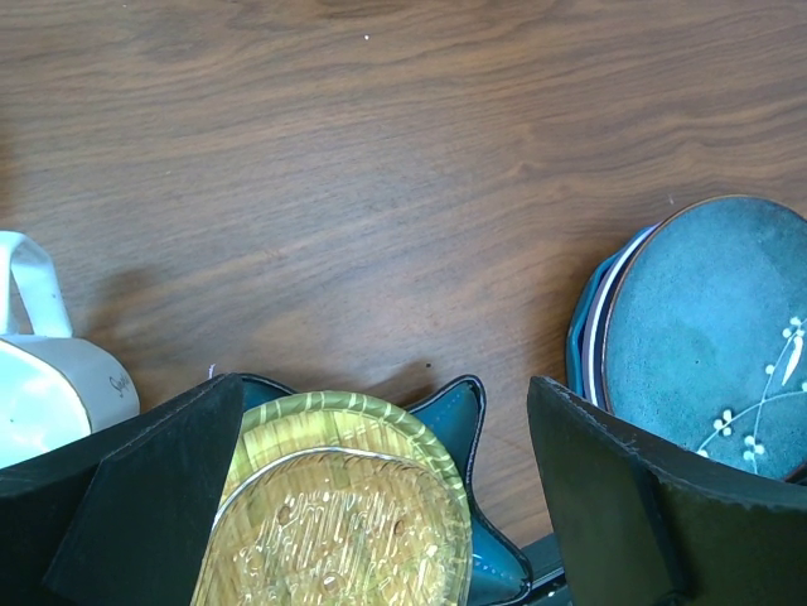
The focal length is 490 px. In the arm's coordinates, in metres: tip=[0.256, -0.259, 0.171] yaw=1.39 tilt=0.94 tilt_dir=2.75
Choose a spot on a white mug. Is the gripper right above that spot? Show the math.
White mug: at (44, 379)
Where the gripper would land: (320, 364)
Offset right in the image ≈ -0.104 m
Offset up in the image ≈ 0.001 m
Image right, in the arm's axes = (cos(yaw), sin(yaw)) = (cos(1.39), sin(1.39)) = (0.180, 0.984)
Image up, in the arm's axes = (-sin(yaw), cos(yaw)) = (-0.984, 0.180)
Move = offset right · image right + offset up · image up = -0.104 · (0.180, 0.984) + 0.001 · (-0.984, 0.180) = (-0.020, -0.102) m
New position = tip + move = (0.256, -0.259) + (-0.020, -0.102) = (0.236, -0.361) m
Length of the move = √((-0.020)² + (-0.102)²) = 0.104 m
Lined up (within 0.02 m)? 0.104 ≥ 0.02, so no
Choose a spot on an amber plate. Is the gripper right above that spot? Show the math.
Amber plate: at (342, 516)
Where the gripper would land: (320, 364)
Offset right in the image ≈ 0.007 m
Offset up in the image ≈ -0.078 m
Image right, in the arm's axes = (cos(yaw), sin(yaw)) = (cos(1.39), sin(1.39)) = (0.180, 0.984)
Image up, in the arm's axes = (-sin(yaw), cos(yaw)) = (-0.984, 0.180)
Move = offset right · image right + offset up · image up = 0.007 · (0.180, 0.984) + (-0.078) · (-0.984, 0.180) = (0.078, -0.007) m
New position = tip + move = (0.256, -0.259) + (0.078, -0.007) = (0.334, -0.266) m
Length of the move = √(0.078² + (-0.007)²) = 0.078 m
Lined up (within 0.02 m)? 0.078 ≥ 0.02, so no
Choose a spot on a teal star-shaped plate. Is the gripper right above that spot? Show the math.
Teal star-shaped plate: at (450, 412)
Where the gripper would land: (320, 364)
Offset right in the image ≈ 0.069 m
Offset up in the image ≈ -0.026 m
Image right, in the arm's axes = (cos(yaw), sin(yaw)) = (cos(1.39), sin(1.39)) = (0.180, 0.984)
Image up, in the arm's axes = (-sin(yaw), cos(yaw)) = (-0.984, 0.180)
Move = offset right · image right + offset up · image up = 0.069 · (0.180, 0.984) + (-0.026) · (-0.984, 0.180) = (0.038, 0.063) m
New position = tip + move = (0.256, -0.259) + (0.038, 0.063) = (0.294, -0.196) m
Length of the move = √(0.038² + 0.063²) = 0.074 m
Lined up (within 0.02 m)? 0.074 ≥ 0.02, so no
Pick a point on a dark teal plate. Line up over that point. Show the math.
Dark teal plate: at (720, 327)
Where the gripper would land: (320, 364)
Offset right in the image ≈ 0.280 m
Offset up in the image ≈ 0.025 m
Image right, in the arm's axes = (cos(yaw), sin(yaw)) = (cos(1.39), sin(1.39)) = (0.180, 0.984)
Image up, in the arm's axes = (-sin(yaw), cos(yaw)) = (-0.984, 0.180)
Move = offset right · image right + offset up · image up = 0.280 · (0.180, 0.984) + 0.025 · (-0.984, 0.180) = (0.026, 0.280) m
New position = tip + move = (0.256, -0.259) + (0.026, 0.280) = (0.282, 0.021) m
Length of the move = √(0.026² + 0.280²) = 0.281 m
Already lined up (within 0.02 m)? 0.281 ≥ 0.02, so no
